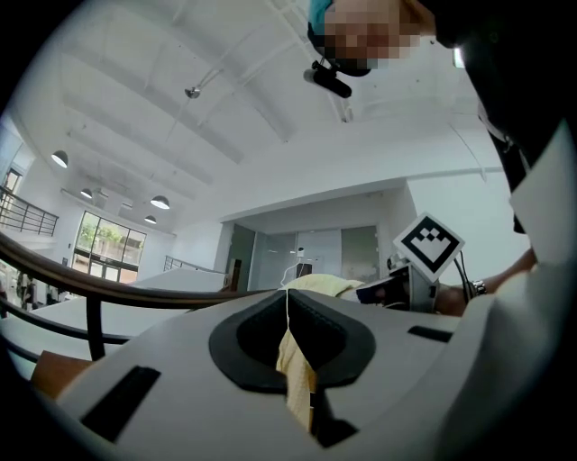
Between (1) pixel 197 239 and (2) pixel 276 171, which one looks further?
(1) pixel 197 239

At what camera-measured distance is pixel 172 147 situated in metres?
2.59

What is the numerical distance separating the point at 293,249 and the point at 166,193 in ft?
17.15

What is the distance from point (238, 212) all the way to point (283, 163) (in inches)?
50.01

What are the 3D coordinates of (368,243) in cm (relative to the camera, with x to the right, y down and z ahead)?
(192.5, 40.5, 290.5)

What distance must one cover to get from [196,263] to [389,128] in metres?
5.22

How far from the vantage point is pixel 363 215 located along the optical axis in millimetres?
3102

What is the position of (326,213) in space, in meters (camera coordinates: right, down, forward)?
(1.118, -0.349, 3.663)

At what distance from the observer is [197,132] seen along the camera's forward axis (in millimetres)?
2257

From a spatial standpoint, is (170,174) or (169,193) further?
(169,193)

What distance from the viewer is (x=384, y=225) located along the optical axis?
2.76 metres

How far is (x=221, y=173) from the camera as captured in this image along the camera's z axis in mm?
3621

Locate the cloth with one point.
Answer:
(295, 369)

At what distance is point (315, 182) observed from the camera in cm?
174.7

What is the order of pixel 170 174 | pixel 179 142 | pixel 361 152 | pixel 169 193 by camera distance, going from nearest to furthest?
1. pixel 361 152
2. pixel 179 142
3. pixel 170 174
4. pixel 169 193

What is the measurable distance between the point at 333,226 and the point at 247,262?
2.74 metres

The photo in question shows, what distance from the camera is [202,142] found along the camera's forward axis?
8.508 ft

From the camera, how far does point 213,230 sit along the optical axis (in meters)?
3.54
